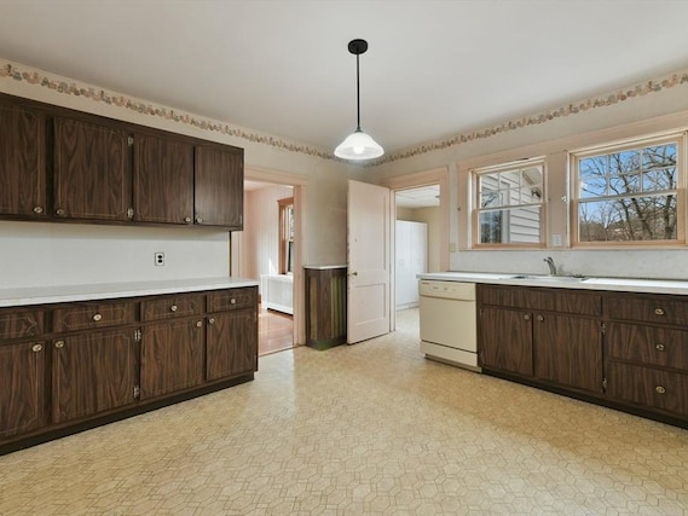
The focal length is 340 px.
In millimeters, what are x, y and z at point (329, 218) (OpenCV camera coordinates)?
(-200, -529, 4567)

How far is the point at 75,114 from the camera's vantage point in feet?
7.71

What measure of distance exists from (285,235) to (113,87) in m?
4.03

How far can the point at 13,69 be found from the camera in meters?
2.40

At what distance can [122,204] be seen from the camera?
101 inches

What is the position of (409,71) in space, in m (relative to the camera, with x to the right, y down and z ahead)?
(0.49, -1.41, 2.61)

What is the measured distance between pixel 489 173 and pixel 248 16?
2.90 m

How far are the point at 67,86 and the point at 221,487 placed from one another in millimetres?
3060

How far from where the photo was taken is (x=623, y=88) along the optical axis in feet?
9.53

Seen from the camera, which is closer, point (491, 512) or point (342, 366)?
point (491, 512)

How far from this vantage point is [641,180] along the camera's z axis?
2960 millimetres

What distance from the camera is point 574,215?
325cm

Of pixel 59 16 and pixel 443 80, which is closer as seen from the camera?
pixel 59 16

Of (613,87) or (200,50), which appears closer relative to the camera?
(200,50)

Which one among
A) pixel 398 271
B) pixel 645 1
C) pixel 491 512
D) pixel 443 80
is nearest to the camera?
pixel 491 512

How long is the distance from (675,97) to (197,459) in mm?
4220

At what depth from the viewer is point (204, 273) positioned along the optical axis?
3.36 meters

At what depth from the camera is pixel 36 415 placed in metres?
2.02

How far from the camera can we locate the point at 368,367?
3444mm

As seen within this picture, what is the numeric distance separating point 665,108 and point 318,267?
3.42 m

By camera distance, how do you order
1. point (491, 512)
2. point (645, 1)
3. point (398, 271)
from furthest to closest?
point (398, 271), point (645, 1), point (491, 512)

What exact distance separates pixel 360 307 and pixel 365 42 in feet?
9.60

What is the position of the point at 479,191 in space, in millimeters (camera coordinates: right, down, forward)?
(1537, -755, 3940)
